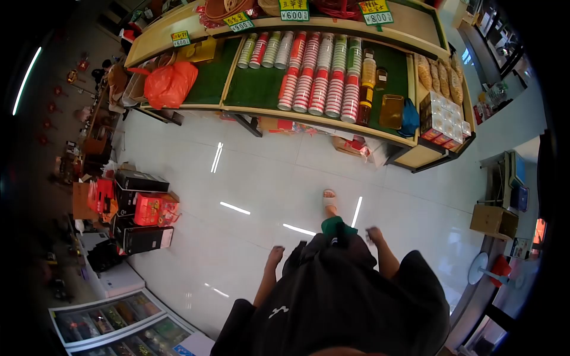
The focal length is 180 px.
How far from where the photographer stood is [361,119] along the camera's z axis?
826mm

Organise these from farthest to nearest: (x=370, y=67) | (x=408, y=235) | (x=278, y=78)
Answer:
(x=408, y=235)
(x=278, y=78)
(x=370, y=67)

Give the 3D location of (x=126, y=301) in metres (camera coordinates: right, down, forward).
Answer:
(-2.139, 1.805, 1.480)

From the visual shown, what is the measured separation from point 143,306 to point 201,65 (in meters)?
2.977

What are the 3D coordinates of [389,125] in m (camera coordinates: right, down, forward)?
(0.589, -0.260, 0.775)

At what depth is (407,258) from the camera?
0.319 metres

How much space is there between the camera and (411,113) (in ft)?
2.361

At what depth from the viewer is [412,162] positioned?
1.162 meters

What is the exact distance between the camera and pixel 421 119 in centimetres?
72.1

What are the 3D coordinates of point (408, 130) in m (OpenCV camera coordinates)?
(0.693, -0.238, 0.737)

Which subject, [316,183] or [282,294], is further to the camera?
[316,183]

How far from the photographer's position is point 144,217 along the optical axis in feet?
4.985

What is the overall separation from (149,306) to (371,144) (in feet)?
10.173

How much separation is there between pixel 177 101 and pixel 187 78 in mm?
200

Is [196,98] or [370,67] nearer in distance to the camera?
[370,67]

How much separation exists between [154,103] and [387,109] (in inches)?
68.04

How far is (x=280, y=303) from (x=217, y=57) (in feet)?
4.909

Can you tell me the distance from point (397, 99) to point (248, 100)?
0.876 m

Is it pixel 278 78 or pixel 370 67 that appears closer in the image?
pixel 370 67

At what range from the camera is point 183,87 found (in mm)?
1153

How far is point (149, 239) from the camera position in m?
1.549

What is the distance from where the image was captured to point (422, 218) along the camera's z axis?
1.205m

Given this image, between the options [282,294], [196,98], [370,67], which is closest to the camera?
[282,294]
